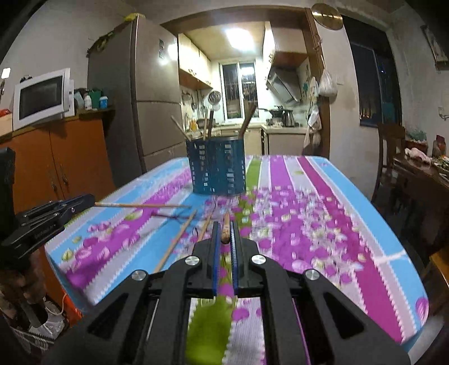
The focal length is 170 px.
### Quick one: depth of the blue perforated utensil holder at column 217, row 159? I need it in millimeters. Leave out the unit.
395

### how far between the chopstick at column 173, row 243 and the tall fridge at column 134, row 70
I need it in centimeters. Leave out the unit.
105.6

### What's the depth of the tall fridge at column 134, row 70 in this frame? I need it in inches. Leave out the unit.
30.2

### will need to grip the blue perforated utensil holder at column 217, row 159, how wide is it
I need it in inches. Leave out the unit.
5.4

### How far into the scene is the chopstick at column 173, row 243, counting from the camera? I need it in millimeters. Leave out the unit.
267

